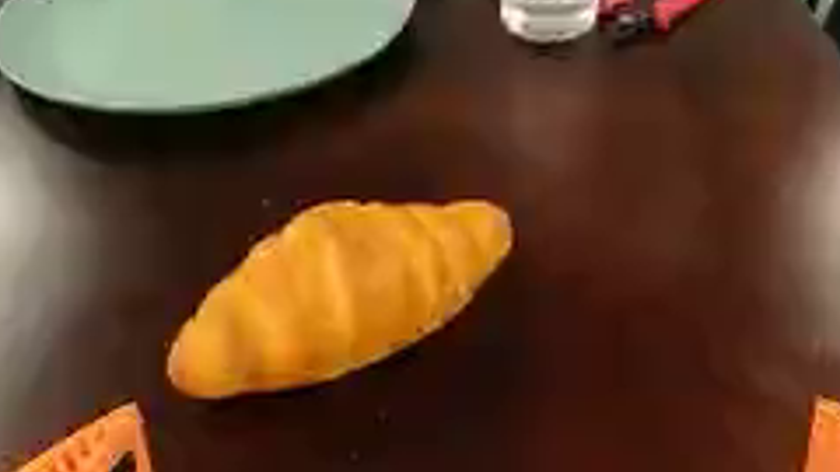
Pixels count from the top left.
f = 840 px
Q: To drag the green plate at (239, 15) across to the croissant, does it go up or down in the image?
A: Down
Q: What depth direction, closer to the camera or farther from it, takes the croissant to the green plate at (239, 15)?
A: Farther
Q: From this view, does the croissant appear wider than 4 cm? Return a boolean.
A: True
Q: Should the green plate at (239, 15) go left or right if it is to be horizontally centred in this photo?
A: Right
